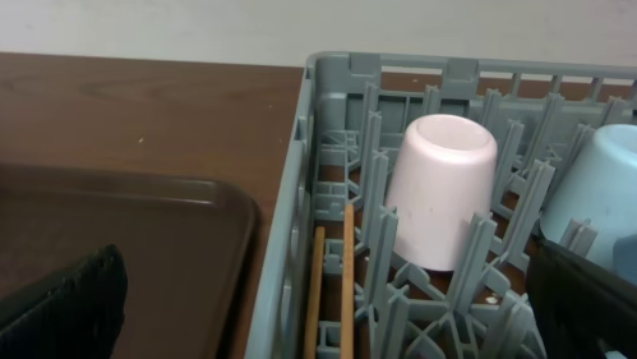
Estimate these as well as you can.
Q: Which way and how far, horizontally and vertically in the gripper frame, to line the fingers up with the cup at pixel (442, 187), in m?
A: right 0.073 m; down 0.062 m
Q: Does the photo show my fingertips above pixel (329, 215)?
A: no
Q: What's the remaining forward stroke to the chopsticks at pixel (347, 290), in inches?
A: 4.9 in
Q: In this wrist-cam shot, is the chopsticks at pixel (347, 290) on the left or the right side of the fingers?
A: right
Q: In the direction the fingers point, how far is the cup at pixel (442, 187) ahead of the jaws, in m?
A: 0.136 m
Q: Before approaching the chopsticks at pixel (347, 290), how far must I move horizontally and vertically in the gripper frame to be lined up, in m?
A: right 0.019 m; down 0.133 m
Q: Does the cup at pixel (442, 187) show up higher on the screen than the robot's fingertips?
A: yes
